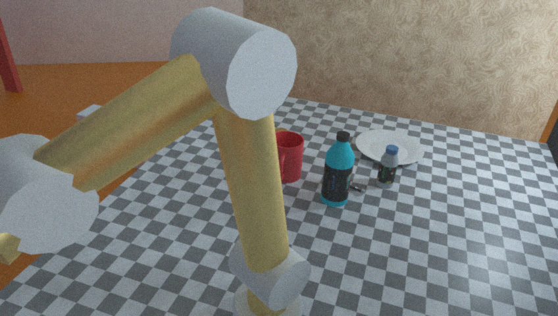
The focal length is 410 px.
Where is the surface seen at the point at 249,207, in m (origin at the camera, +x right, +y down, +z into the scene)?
(-0.038, 0.064, 0.530)

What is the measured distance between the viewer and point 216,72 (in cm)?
38.6

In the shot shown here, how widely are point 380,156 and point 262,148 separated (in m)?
0.778

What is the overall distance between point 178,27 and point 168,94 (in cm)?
7.8

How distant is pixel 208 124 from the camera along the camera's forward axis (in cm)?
131.1

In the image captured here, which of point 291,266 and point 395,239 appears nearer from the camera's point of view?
point 291,266

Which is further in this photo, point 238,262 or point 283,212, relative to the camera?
point 238,262

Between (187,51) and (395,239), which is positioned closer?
(187,51)

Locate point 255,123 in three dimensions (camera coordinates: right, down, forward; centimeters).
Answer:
(-2.5, -3.8, 45.1)

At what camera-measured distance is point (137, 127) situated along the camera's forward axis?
16.00 inches

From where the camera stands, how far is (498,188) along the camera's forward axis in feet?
3.565

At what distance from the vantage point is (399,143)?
4.100ft

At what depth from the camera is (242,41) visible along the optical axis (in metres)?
0.372

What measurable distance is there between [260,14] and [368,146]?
67.2cm

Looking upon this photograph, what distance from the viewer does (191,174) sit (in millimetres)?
1079

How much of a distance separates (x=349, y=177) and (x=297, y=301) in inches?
13.51

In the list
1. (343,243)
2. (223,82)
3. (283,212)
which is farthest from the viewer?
(343,243)

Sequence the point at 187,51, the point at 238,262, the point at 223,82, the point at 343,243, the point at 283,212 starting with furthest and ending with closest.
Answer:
the point at 343,243
the point at 238,262
the point at 283,212
the point at 187,51
the point at 223,82

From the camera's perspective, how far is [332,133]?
50.92 inches

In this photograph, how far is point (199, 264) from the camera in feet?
2.700

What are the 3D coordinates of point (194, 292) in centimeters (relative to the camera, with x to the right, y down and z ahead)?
(-15.7, 24.9, 76.5)

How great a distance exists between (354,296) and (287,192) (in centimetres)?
33.3

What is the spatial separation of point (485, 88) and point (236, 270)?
1.153m
